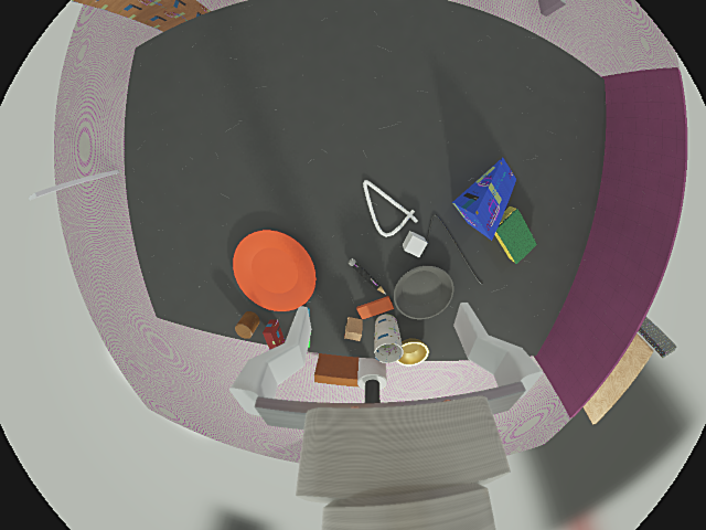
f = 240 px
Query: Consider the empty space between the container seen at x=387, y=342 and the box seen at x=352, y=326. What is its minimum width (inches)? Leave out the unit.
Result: 1.2
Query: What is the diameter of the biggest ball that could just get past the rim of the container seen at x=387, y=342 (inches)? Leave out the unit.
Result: 2.3
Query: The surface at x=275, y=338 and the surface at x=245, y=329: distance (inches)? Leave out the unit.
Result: 3.2
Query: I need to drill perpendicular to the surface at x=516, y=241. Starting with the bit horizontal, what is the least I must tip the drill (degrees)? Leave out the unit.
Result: 90
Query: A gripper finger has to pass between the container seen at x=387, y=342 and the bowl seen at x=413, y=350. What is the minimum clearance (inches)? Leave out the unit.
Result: 1.3
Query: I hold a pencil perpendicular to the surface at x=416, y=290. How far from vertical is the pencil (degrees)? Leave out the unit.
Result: 0
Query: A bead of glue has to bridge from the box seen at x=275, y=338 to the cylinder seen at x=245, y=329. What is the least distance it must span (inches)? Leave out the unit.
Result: 1.2
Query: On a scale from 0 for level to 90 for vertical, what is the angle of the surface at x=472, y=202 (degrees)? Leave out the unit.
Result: 90
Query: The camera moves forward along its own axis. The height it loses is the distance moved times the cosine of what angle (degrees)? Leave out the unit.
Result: 24
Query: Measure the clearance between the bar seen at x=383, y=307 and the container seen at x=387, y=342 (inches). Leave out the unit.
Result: 0.5
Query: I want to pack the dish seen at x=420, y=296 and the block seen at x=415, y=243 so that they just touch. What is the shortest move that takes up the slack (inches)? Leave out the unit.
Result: 1.0
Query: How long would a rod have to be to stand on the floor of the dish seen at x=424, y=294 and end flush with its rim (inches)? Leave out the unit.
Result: 1.0
